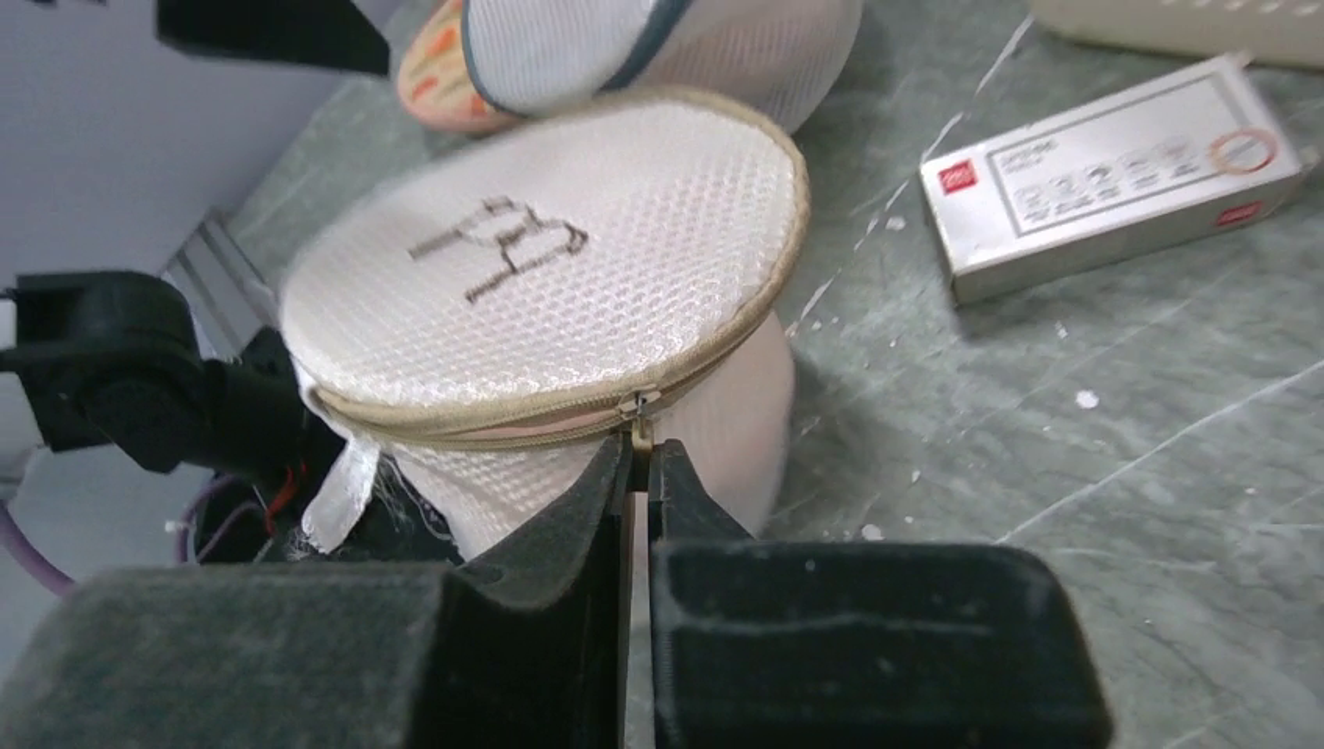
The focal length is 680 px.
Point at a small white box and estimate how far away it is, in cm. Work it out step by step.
Pixel: (1165, 164)
Opposite edges: (1089, 105), (1139, 254)
Apparent span = sqrt((1139 - 1089)^2 + (254 - 105)^2) = 157 px
Real span ≈ 6.0 cm
Depth = focal length * real span / apparent span = 680 * 6.0 / 157 = 26.0 cm
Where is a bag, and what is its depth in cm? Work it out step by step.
Pixel: (526, 303)
Opposite edges: (290, 349), (772, 304)
Apparent span = sqrt((772 - 290)^2 + (349 - 304)^2) = 484 px
Real span ≈ 12.5 cm
Depth = focal length * real span / apparent span = 680 * 12.5 / 484 = 17.6 cm
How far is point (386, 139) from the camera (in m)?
0.527
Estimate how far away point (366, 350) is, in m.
0.170
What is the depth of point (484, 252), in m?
0.191
